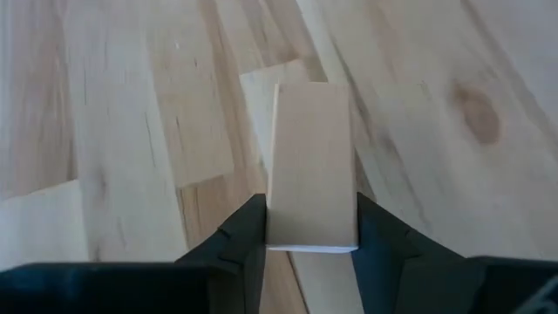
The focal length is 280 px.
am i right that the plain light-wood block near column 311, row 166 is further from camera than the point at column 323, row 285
no
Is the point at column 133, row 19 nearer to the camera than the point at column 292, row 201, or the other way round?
point at column 292, row 201
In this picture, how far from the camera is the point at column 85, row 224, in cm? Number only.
13.0
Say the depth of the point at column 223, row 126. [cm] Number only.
14.2
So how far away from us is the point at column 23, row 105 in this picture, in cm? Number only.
14.8
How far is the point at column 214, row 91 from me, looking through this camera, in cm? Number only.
14.8
